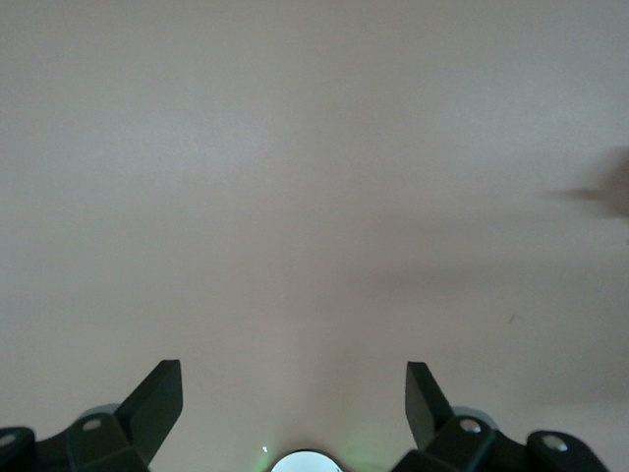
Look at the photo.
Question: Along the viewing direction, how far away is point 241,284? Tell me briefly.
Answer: Roughly 0.665 m.

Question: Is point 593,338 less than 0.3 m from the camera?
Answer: no

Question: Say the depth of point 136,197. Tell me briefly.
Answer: Approximately 0.638 m.

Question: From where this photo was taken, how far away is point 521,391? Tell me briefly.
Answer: About 0.702 m from the camera.

